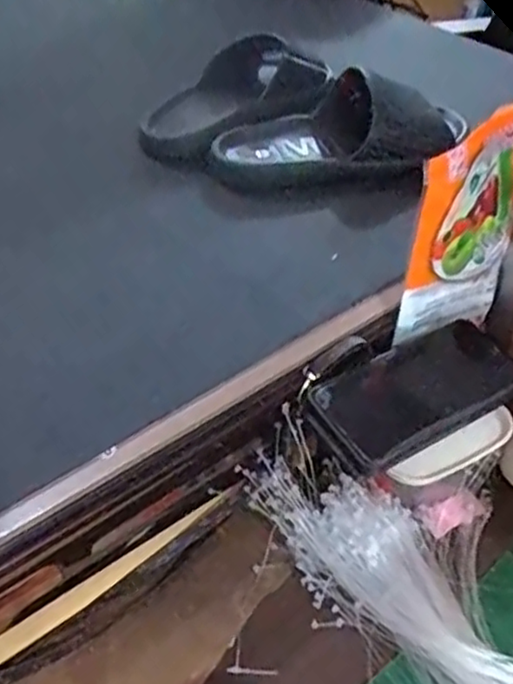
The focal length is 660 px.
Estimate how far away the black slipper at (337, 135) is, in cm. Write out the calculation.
Edge pixels: (209, 150), (463, 120)
Real size across the line of sight ~ 25.3 cm
Size in the image = sqrt((463 - 209)**2 + (150 - 120)**2) = 256 px
Distance from the camera = focal length * real size / size in the image = 660 * 25.3 / 256 = 65.2 cm
